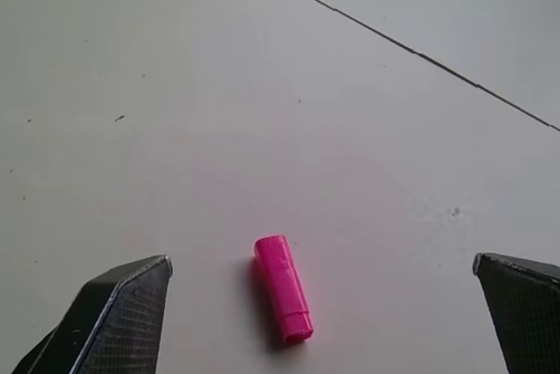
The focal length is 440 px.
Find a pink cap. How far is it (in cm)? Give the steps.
Position in the image: (282, 289)
Edges: (267, 236), (301, 340)
Size in the image = √((301 − 267)² + (340 − 236)²) = 109 px
Actual size ≈ 3.6 cm
Distance from the camera = focal length × actual size / size in the image = 440 × 3.6 / 109 = 14.5 cm
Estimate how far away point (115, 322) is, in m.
0.070
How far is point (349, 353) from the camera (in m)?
0.139
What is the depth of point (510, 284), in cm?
8.7
